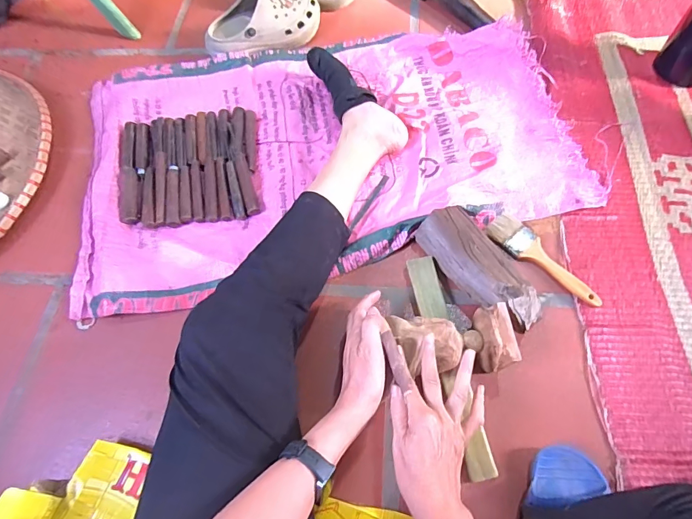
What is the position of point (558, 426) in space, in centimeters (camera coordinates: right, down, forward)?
(26.6, 20.9, 50.2)

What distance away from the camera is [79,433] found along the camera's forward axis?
552mm

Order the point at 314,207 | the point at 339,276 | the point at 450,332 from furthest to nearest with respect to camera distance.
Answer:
1. the point at 339,276
2. the point at 314,207
3. the point at 450,332

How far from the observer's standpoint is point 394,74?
762 mm

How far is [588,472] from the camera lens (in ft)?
1.49

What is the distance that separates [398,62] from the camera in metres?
0.78

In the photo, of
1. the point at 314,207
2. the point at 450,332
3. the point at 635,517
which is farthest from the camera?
the point at 314,207

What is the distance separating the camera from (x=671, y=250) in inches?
22.31

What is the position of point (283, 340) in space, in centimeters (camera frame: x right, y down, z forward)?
(-6.9, 9.1, 45.9)

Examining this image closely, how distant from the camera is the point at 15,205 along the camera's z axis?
66.6 cm

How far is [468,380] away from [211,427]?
26.9 cm

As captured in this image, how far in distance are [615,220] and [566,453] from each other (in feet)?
1.14

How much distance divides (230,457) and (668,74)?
36.01 inches

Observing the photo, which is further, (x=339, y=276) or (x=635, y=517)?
(x=339, y=276)

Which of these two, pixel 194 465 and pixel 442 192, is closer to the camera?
pixel 194 465

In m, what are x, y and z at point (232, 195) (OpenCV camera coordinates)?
(-0.182, -0.105, 0.662)

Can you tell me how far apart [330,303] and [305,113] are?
36.4 centimetres

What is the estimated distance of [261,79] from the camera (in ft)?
2.54

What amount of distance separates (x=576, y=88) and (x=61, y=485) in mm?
963

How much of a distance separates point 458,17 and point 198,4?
1.947 feet

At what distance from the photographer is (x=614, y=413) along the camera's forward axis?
0.49m

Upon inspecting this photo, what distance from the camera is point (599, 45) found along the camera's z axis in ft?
2.46

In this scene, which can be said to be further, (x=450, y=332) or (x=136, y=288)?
(x=136, y=288)
